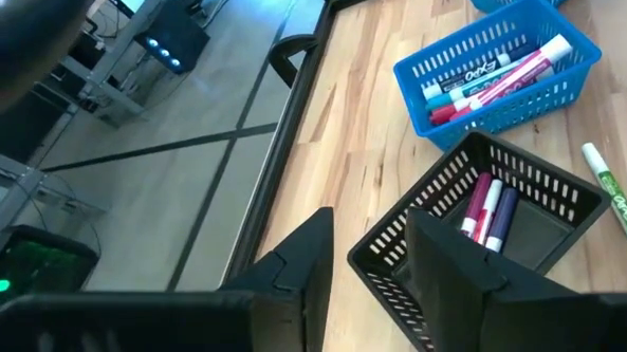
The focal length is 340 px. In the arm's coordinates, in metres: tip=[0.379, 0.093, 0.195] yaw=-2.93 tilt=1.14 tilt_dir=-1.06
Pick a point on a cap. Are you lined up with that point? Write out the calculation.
Cap: pixel (555, 50)
Spot straight below the gripper: (509, 347)
Offset right in the picture ≈ 0.112 m
Offset up in the picture ≈ 0.201 m
Picture right, in the arm's axes = (cos(yaw), sin(yaw)) = (cos(-2.93), sin(-2.93)) = (-0.978, -0.210)
Picture up, in the arm's axes = (-sin(yaw), cos(yaw)) = (0.210, -0.978)
Move = offset right × picture right + offset up × picture up = 0.112 × (-0.978, -0.210) + 0.201 × (0.210, -0.978) = (-0.067, -0.220) m
Target = tip + move = (0.379, 0.093) + (-0.067, -0.220) = (0.312, -0.127) m
Length of the move = √((-0.067)² + (-0.220)²) = 0.230 m
Lined up (within 0.02 m)? 0.230 ≥ 0.02, so no
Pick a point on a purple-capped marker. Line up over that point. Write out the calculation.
Purple-capped marker: pixel (501, 223)
Spot straight below the gripper: (509, 347)
Offset right in the picture ≈ 0.023 m (measured parallel to the ground, though from here the point appears left of the landing spot)
Offset up in the picture ≈ 0.085 m
Picture right, in the arm's axes = (cos(yaw), sin(yaw)) = (cos(-2.93), sin(-2.93)) = (-0.978, -0.210)
Picture up, in the arm's axes = (-sin(yaw), cos(yaw)) = (0.210, -0.978)
Move = offset right × picture right + offset up × picture up = 0.023 × (-0.978, -0.210) + 0.085 × (0.210, -0.978) = (-0.005, -0.088) m
Target = tip + move = (0.379, 0.093) + (-0.005, -0.088) = (0.374, 0.005) m
Length of the move = √((-0.005)² + (-0.088)²) = 0.088 m
Lined up before moving (within 0.02 m)? 0.088 ≥ 0.02, so no
